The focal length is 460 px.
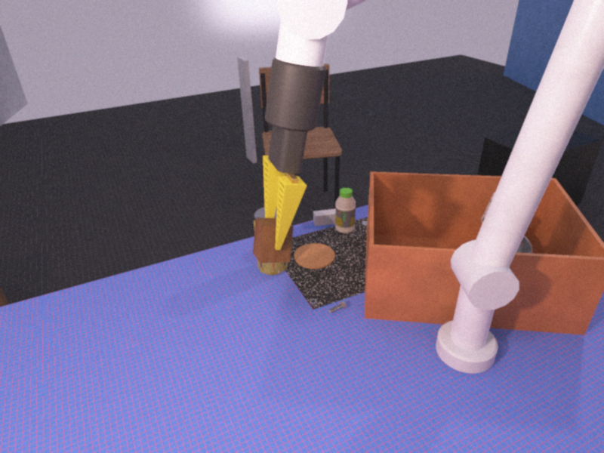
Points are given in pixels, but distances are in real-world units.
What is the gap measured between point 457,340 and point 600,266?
0.868 ft

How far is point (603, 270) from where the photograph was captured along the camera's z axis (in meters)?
0.758

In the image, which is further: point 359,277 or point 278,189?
point 359,277

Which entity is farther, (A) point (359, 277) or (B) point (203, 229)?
(B) point (203, 229)

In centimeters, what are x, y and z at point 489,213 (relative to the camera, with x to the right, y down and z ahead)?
(27.0, -1.9, 65.6)

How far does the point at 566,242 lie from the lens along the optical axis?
0.911m

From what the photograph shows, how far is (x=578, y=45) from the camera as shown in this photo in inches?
20.27

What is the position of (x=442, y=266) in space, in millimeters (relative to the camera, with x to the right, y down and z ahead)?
(245, 71, 796)

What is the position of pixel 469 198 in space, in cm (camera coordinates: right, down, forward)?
(38.1, -6.4, 103.9)

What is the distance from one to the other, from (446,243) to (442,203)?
0.101m

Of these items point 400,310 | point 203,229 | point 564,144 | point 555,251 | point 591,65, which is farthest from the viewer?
point 203,229

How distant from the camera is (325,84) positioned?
276.5 cm

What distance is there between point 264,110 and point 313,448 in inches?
93.81

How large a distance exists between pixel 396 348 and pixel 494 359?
0.162m

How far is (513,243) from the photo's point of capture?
0.650m

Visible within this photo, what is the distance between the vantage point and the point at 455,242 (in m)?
1.089

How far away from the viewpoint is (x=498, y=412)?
70.6 centimetres

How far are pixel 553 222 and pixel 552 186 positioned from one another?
8.1 centimetres

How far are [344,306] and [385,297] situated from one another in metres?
0.091

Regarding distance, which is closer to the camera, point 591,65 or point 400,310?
point 591,65

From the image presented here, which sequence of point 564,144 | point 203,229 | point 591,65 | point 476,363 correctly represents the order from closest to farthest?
point 591,65 < point 564,144 < point 476,363 < point 203,229

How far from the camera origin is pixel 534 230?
1.062 meters

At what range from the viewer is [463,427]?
26.99 inches
